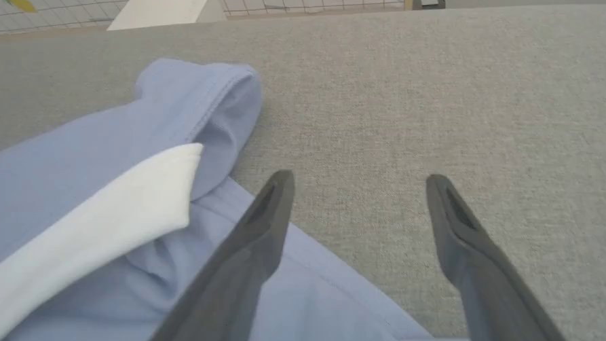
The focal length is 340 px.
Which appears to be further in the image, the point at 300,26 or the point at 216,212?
the point at 300,26

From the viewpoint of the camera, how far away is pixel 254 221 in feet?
0.296

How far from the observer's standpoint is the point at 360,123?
221 mm

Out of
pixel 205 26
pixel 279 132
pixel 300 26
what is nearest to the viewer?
pixel 279 132

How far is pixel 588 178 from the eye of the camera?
17.1 cm

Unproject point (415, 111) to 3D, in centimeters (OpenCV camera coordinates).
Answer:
(7.7, -4.0, 21.8)

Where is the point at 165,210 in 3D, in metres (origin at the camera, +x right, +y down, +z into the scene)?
(-0.061, 0.018, 0.162)

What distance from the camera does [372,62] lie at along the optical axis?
0.840 feet

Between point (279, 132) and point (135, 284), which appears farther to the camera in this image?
point (279, 132)

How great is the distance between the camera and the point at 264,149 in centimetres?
22.4

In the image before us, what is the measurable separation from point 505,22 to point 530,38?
0.093 feet

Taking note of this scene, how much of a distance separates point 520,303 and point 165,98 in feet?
0.664

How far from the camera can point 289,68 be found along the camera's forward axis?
26.9cm

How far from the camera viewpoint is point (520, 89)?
21.3cm

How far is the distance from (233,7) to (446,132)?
0.786 metres

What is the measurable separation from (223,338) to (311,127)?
17.3 cm

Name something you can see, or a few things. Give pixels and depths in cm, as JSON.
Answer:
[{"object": "garment", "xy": [83, 213], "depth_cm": 16.3}]

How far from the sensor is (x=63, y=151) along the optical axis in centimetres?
19.7
